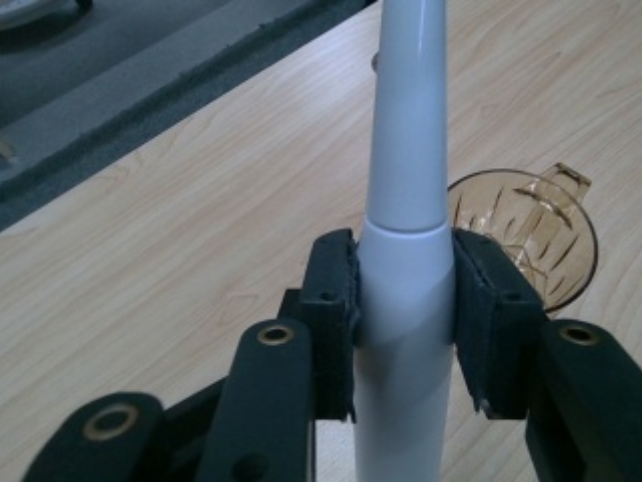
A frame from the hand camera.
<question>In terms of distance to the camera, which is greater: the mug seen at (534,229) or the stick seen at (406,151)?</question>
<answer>The mug.</answer>
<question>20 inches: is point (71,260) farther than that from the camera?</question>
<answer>No.</answer>
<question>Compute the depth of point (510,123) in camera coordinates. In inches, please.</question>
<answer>14 inches.</answer>
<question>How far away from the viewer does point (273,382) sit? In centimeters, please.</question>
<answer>6 centimeters.</answer>
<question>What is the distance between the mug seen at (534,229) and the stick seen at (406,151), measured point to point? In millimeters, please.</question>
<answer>187 millimeters.</answer>
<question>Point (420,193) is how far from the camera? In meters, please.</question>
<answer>0.08 meters.</answer>
